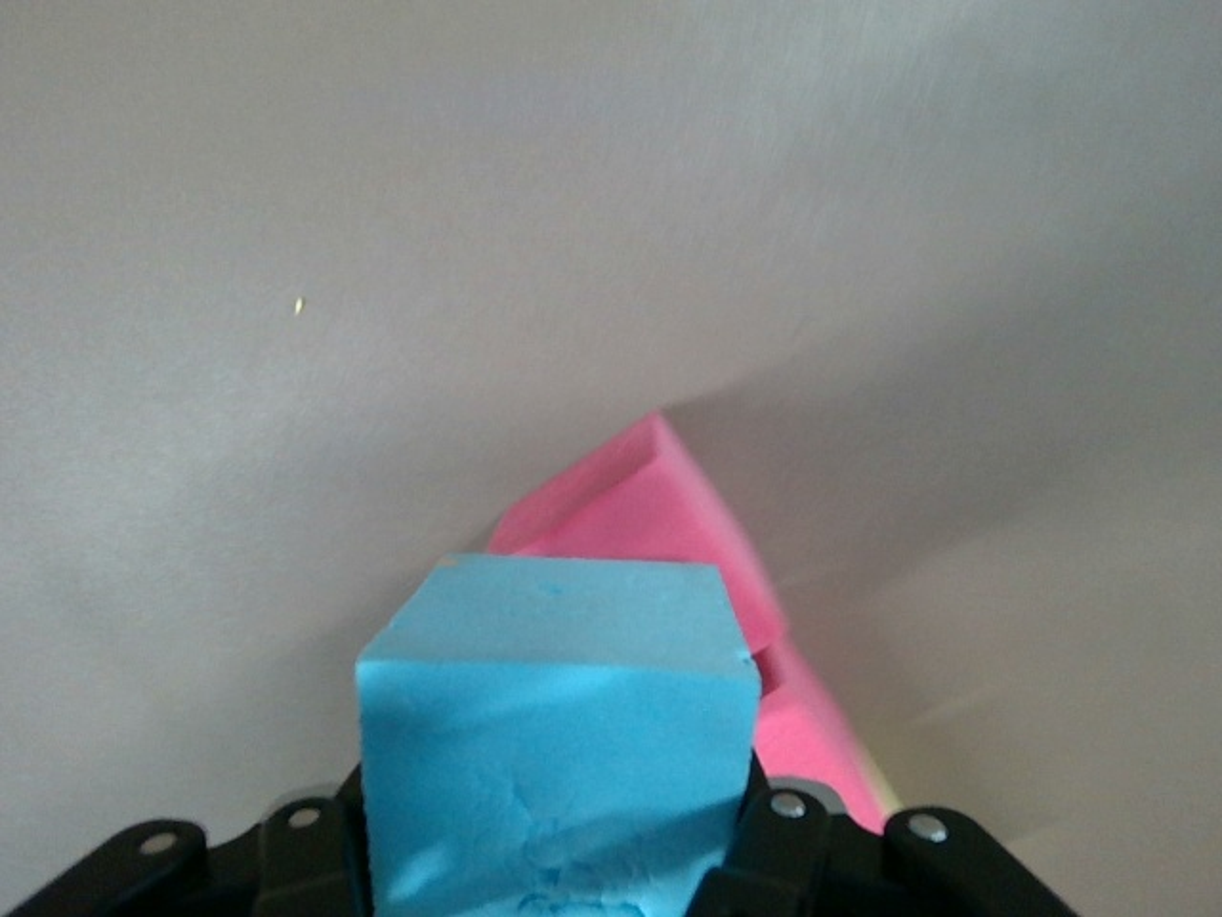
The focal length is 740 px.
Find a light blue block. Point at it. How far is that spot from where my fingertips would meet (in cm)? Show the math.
Where the fingertips would meet: pixel (567, 730), depth ≈ 16.4 cm
Light blue block: pixel (558, 707), depth ≈ 10.9 cm
Ahead = object depth − fingertip depth = 10.9 − 16.4 = -5.5 cm
Right of the fingertips ≈ 0.2 cm
Down from the fingertips ≈ -2.4 cm
Straight-line distance = √(ahead² + right² + down²) = √((-5.5)² + 0.2² + (-2.4)²) = 6.0 cm
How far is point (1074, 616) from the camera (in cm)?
25.0
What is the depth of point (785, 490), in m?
0.242
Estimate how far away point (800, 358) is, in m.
0.231
